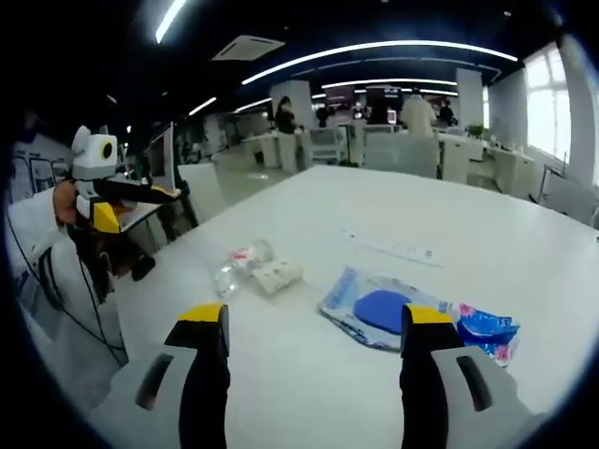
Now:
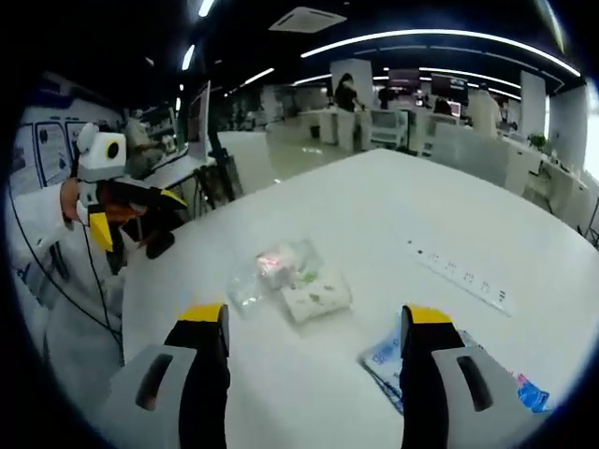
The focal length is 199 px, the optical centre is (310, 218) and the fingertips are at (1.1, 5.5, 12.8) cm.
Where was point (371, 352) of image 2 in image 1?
[324, 302]
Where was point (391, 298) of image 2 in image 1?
[333, 268]
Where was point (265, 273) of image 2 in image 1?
[238, 266]
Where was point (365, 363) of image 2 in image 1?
[322, 310]
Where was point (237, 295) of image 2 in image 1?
[220, 288]
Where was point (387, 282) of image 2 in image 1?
[329, 259]
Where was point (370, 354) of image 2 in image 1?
[324, 304]
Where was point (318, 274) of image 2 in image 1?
[275, 257]
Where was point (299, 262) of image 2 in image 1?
[262, 256]
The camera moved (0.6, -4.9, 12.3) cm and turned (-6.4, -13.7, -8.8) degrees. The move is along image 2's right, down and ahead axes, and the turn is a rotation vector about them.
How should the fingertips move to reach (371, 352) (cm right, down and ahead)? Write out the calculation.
Match in image 1: (324, 302)
Lens distortion: too large to triangulate
Estimated depth: about 19.4 cm
Right of the camera: about 7.4 cm
Down from the camera: about 16.4 cm
From the fingertips = (right, down, depth) - fingertips = (7.4, 16.4, 19.4) - (1.1, 5.5, 12.8) = (6.3, 10.9, 6.6) cm
Is that point where the fingertips would close? no
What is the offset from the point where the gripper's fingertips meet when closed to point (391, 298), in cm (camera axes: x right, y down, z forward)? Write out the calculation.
Match in image 1: (333, 268)
Lens distortion: too large to triangulate
Estimated depth: about 26.9 cm
Right of the camera: about 12.5 cm
Down from the camera: about 12.4 cm
From the fingertips = (right, down, depth) - fingertips = (12.5, 12.4, 26.9) - (1.1, 5.5, 12.8) = (11.4, 6.9, 14.1) cm
Is that point where the fingertips would close? no
